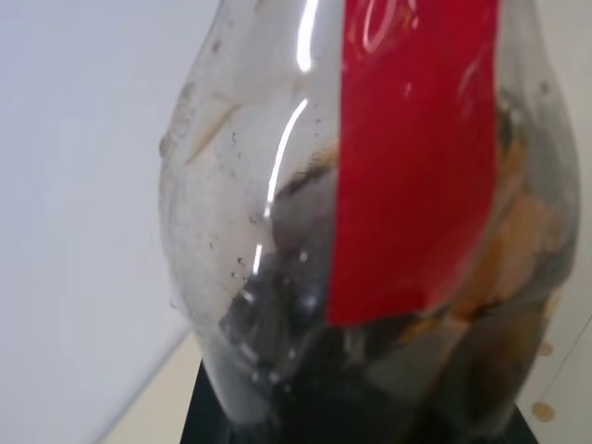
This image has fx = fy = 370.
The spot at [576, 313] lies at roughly 20 cm from the camera.
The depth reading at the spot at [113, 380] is 48 cm.
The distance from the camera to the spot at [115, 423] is 49 cm.
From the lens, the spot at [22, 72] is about 37 cm away.
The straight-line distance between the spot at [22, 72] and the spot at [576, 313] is 50 cm.
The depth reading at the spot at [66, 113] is 39 cm.
